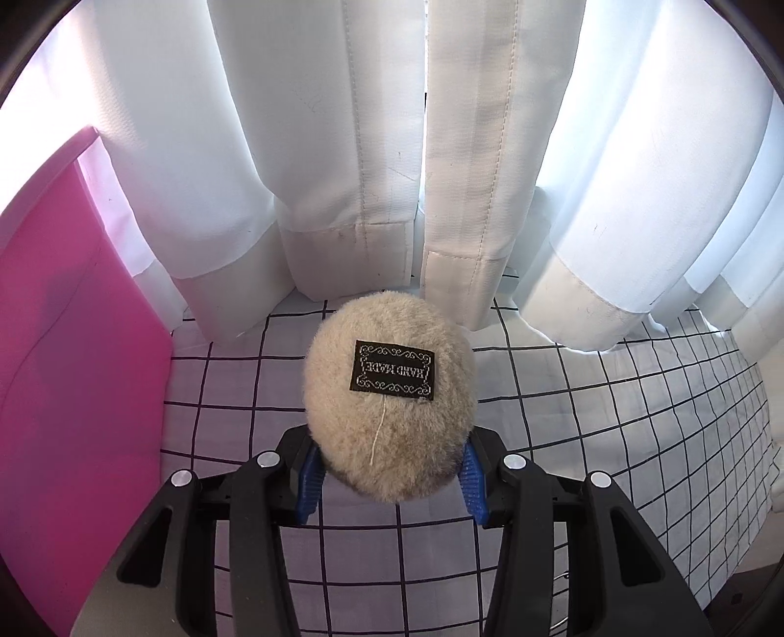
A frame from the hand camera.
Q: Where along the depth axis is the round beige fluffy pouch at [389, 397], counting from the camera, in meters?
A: about 0.083m
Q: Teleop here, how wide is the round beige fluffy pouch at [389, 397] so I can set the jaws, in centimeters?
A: about 5.4cm
